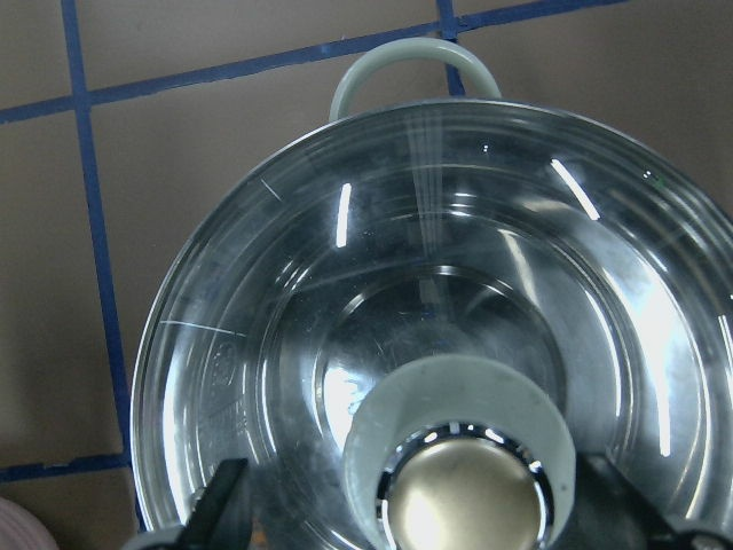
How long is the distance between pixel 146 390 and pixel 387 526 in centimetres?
11.2

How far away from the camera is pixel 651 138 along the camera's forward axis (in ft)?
1.031

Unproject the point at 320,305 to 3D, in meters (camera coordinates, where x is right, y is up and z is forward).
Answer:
(-0.027, -0.017, 0.264)

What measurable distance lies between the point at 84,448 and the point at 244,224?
0.235 meters

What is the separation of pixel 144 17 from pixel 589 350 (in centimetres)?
33.4

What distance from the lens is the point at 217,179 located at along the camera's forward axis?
33.7 cm

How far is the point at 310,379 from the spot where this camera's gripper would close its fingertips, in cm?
12.1

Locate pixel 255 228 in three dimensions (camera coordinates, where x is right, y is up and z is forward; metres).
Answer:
(-0.047, 0.017, 0.211)

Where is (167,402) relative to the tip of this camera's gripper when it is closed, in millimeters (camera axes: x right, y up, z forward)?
(-90, 10, 44)

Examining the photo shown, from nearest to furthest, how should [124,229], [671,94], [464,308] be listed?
[464,308], [671,94], [124,229]

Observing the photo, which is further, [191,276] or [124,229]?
[124,229]

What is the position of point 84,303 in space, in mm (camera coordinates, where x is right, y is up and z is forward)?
(-188, -21, 344)

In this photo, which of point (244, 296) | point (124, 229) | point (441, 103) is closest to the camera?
point (441, 103)

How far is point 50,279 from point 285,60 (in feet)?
0.686

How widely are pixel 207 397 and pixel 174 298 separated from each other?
4.6 cm

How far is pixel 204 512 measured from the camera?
0.114 meters

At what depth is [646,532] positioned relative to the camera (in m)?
0.103

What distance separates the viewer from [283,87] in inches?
13.15

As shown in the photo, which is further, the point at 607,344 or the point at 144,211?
the point at 144,211

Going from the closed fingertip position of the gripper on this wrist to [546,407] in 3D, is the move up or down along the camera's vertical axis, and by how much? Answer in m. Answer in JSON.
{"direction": "up", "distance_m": 0.022}

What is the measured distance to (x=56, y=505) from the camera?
0.342 metres

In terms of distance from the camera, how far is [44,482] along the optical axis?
0.343 m

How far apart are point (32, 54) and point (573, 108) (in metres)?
0.351

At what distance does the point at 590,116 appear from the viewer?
31.8 centimetres

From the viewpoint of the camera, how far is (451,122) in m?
0.197

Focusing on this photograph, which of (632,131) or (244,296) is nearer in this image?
(244,296)

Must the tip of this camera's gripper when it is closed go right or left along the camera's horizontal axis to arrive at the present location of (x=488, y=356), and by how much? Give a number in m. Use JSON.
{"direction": "right", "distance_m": 0.048}
